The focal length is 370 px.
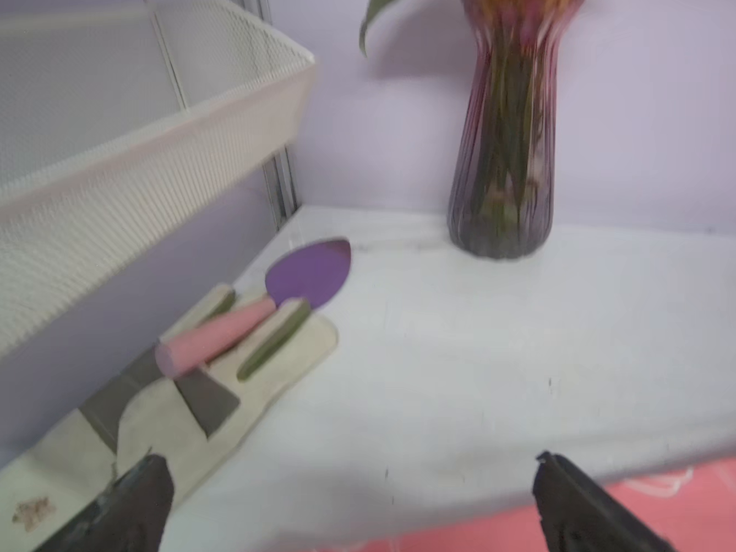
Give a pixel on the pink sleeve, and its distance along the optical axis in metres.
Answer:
[703, 527], 0.197 metres

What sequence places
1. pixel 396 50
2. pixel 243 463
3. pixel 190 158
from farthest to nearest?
pixel 396 50, pixel 243 463, pixel 190 158

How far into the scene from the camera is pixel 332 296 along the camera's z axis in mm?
374

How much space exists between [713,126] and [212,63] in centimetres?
46.7

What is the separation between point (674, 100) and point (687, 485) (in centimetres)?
32.9

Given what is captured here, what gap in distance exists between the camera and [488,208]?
0.364 meters

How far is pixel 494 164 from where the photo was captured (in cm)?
34.3

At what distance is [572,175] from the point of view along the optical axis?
42.3 centimetres

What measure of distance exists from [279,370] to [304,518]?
0.104 metres

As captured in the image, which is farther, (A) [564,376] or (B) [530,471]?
(A) [564,376]

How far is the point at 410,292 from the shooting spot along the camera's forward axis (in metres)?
0.371

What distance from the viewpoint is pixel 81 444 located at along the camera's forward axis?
0.857ft

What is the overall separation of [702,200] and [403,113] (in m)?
0.333

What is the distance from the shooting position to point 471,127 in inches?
13.45

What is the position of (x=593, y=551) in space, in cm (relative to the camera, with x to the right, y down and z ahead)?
(4.7, 5.4, 8.0)

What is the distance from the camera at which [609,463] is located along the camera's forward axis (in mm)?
226

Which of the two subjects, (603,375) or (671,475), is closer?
(671,475)

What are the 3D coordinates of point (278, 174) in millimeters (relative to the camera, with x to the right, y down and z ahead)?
(-126, -134, 512)
